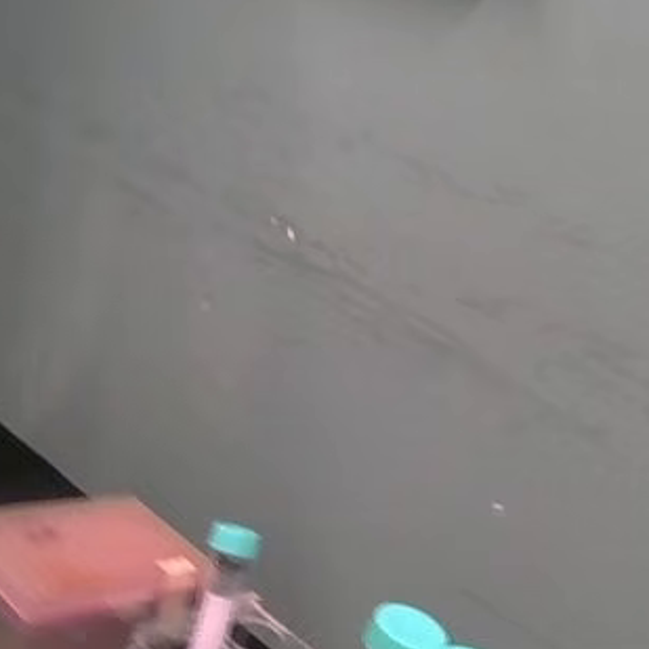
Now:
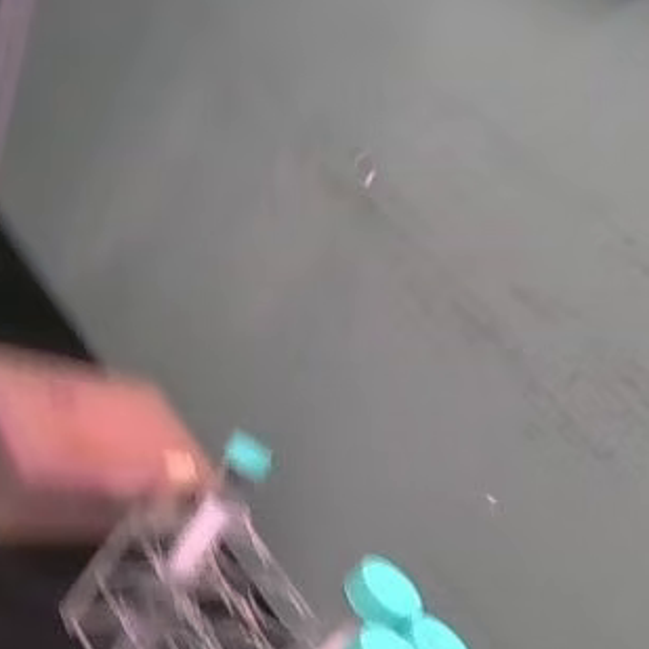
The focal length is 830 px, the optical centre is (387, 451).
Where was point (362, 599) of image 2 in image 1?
[384, 647]
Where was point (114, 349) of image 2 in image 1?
[91, 474]
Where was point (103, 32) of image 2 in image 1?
[3, 174]
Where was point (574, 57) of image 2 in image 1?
[449, 66]
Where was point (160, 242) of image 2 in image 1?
[110, 355]
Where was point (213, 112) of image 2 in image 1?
[125, 218]
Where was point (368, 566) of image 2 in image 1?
[382, 612]
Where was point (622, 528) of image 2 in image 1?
[632, 499]
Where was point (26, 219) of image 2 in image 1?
out of view
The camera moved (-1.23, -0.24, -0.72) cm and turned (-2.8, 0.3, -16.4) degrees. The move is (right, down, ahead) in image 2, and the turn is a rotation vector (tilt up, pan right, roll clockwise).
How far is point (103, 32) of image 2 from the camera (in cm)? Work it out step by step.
In image 1: (3, 174)
Lens distortion: small
Without the rotation = (3, 174) rotated by (2.8, -0.3, 16.4) degrees = (92, 27)
Disparity in x = 92 - 103 = -11 px
Pixels from centre = 92 - 387 = -295 px
Depth = (focal length * move right - pixels from centre * move ahead) / disparity = (830 * (-1.23) - (-295) * (-0.72)) / (-11) = (-1020.9 - 212.4) / (-11) = -1233.3 / (-11) = 112.1 cm
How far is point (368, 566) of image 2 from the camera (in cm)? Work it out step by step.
In image 1: (382, 612)
Lens distortion: small
Without the rotation = (382, 612) rotated by (2.8, -0.3, 16.4) degrees = (339, 562)
Disparity in x = 339 - 368 = -29 px
Pixels from centre = 339 - 387 = -48 px
Depth = (focal length * move right - pixels from centre * move ahead) / disparity = (830 * (-1.23) - (-48) * (-0.72)) / (-29) = (-1020.9 - 34.56) / (-29) = -1055.46 / (-29) = 36.4 cm
